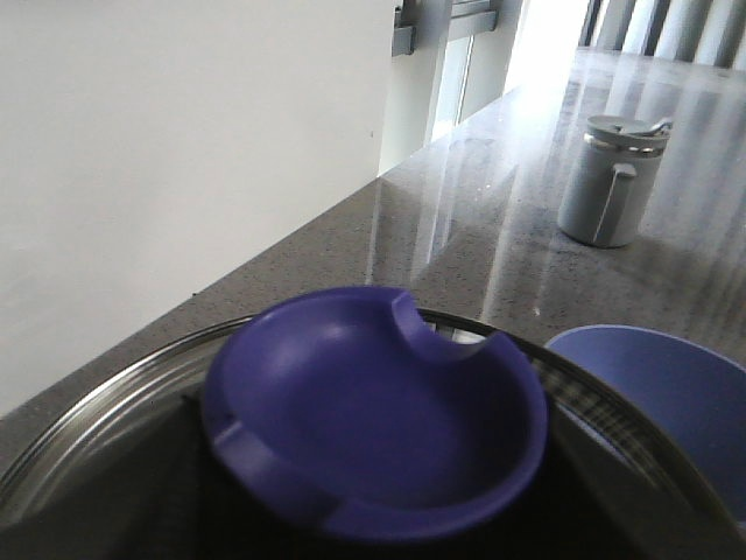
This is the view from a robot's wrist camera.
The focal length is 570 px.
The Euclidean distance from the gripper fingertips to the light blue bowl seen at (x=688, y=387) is 33.3 centimetres.
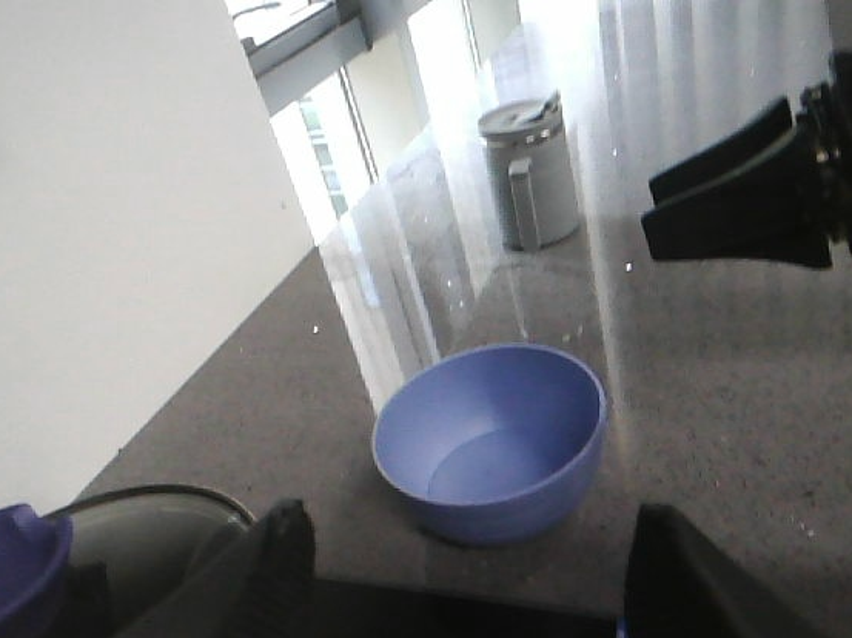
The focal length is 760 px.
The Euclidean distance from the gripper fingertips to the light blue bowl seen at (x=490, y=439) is 41.4 centimetres.
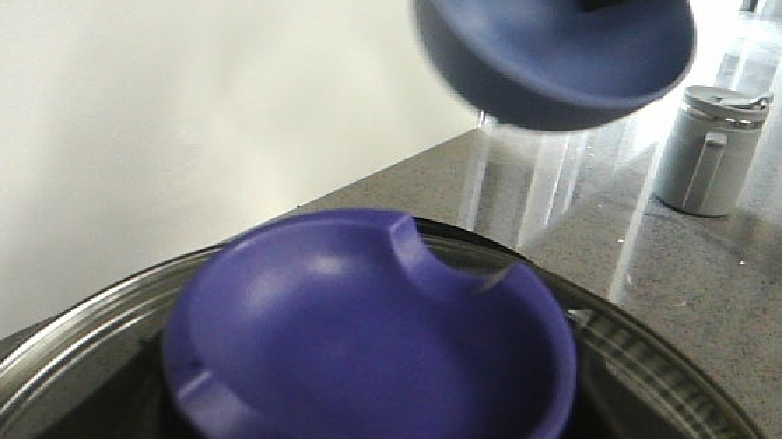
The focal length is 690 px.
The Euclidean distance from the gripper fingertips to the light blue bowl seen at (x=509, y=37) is 30.7 centimetres.
